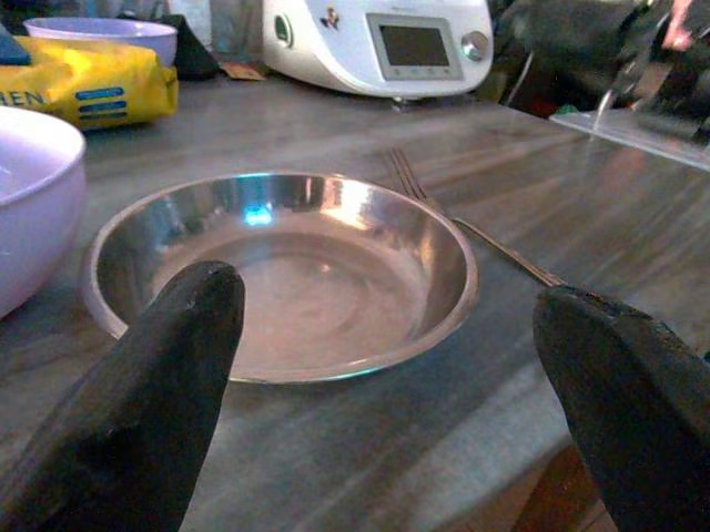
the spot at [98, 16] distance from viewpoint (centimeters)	53.0
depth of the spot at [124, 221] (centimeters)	19.3
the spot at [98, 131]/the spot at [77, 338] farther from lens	spot at [98, 131]
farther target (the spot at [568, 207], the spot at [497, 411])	spot at [568, 207]
